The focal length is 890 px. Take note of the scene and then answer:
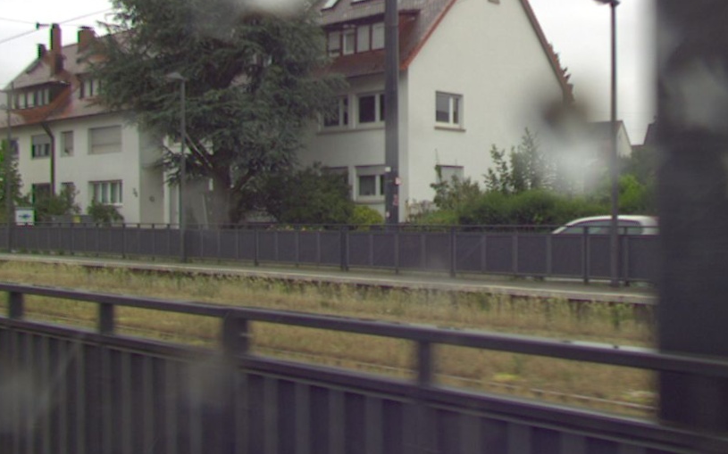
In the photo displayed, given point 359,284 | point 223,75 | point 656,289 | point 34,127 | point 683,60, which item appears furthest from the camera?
point 34,127

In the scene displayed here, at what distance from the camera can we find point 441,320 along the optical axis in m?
12.1

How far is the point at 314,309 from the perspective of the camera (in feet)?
46.9

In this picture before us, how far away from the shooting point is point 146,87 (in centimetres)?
3244

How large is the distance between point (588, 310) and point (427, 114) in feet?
73.3

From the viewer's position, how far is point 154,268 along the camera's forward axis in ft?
70.2

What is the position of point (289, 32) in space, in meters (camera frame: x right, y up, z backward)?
(-2.55, 6.61, -31.21)

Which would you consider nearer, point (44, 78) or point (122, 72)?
point (122, 72)

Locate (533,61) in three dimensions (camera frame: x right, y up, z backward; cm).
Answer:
(744, 702, -3832)

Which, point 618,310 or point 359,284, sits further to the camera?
point 359,284

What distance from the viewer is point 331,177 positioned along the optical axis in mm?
34289

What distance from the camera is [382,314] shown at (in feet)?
43.6

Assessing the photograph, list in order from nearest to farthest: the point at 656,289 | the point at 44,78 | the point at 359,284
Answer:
the point at 656,289 → the point at 359,284 → the point at 44,78

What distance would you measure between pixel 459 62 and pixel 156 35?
450 inches

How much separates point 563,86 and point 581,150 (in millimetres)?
3743

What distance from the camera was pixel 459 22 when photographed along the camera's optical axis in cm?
3465

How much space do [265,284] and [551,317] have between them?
6.23m

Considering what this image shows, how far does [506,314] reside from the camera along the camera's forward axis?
12120mm

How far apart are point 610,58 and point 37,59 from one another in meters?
55.7

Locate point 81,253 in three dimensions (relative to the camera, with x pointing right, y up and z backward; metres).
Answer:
(-8.02, -0.72, -26.20)

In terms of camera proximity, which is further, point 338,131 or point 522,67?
point 522,67

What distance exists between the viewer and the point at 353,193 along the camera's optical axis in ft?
113

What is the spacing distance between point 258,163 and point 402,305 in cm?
1868
